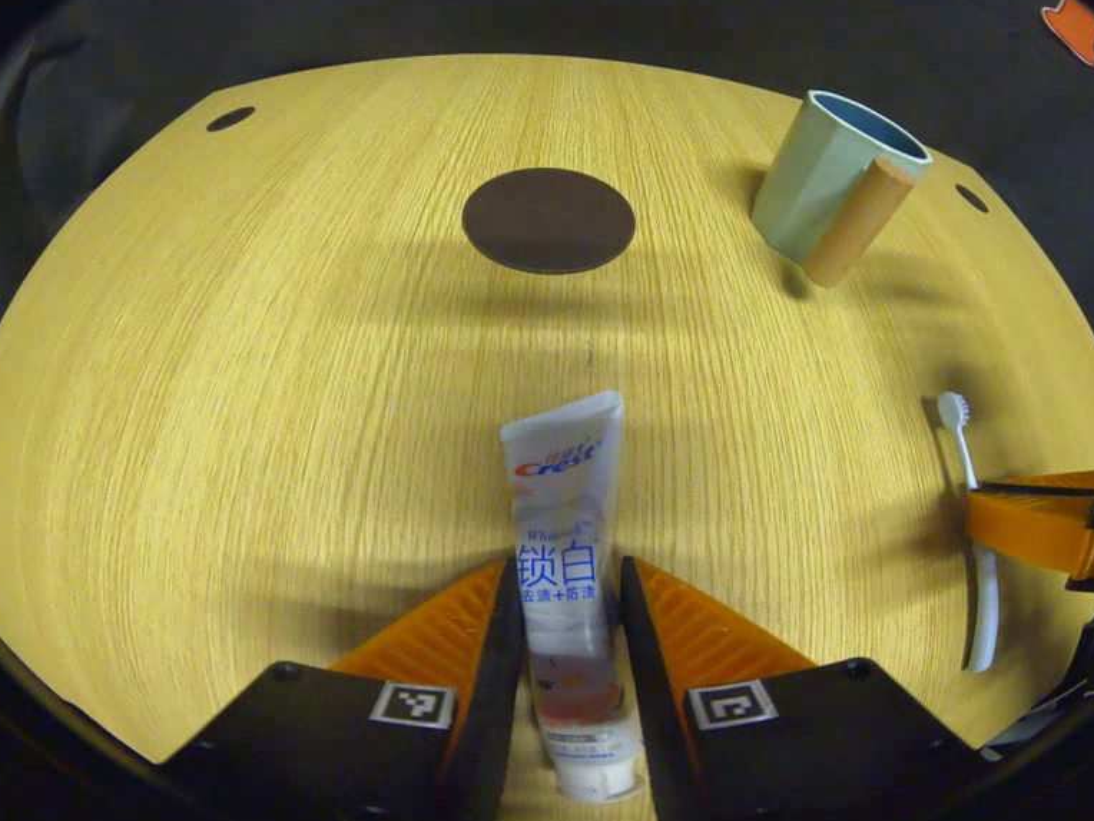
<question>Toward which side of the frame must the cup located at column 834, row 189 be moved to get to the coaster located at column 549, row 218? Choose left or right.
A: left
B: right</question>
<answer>A</answer>
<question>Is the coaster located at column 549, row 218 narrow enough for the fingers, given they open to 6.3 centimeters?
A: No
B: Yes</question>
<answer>A</answer>
